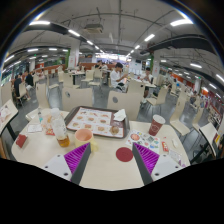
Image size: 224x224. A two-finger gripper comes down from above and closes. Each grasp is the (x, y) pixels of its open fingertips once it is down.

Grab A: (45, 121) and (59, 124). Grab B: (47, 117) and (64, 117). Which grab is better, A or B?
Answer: B

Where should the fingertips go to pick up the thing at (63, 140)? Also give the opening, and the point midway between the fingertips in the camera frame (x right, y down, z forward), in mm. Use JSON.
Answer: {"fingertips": [[49, 119], [63, 114]], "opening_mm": 69, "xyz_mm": [-229, 22, 306]}

